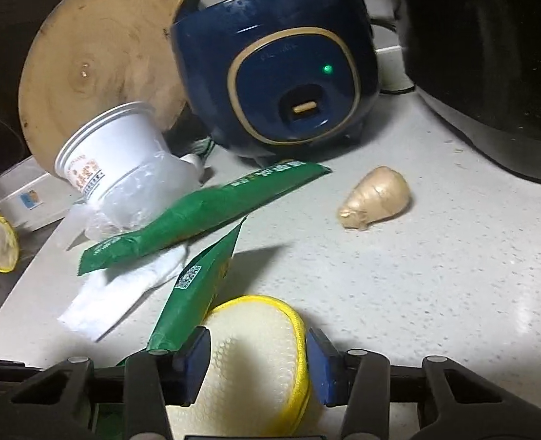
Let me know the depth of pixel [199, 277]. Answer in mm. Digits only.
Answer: 202
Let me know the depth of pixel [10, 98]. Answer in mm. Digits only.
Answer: 531
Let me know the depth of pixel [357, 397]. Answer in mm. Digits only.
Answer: 72
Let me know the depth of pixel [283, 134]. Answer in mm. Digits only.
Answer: 330
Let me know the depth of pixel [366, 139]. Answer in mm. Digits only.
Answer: 386
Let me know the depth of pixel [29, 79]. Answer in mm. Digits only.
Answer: 512
